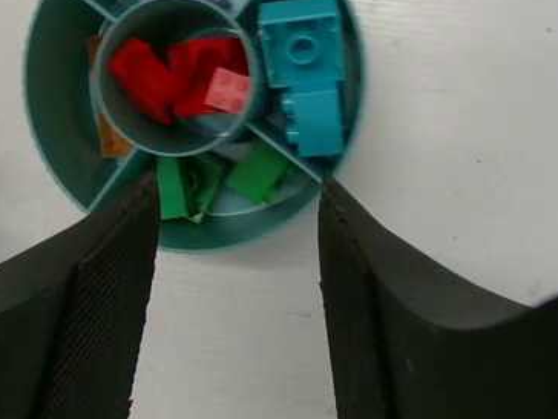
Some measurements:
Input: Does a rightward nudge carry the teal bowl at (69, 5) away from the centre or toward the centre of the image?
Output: Toward the centre.
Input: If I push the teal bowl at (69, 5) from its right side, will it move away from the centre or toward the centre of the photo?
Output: Away from the centre.
